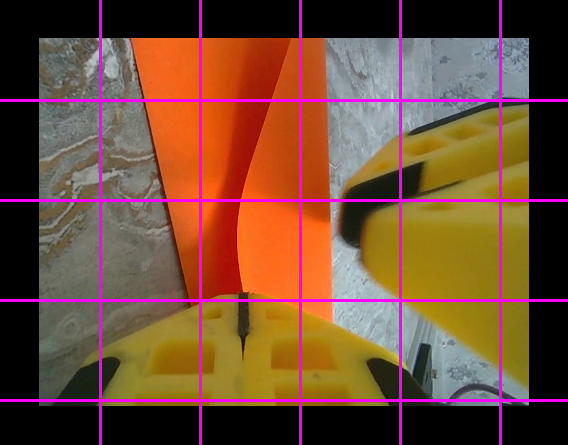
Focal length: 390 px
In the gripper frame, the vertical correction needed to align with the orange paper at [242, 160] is 0.026 metres up.
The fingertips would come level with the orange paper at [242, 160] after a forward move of 0.033 metres.
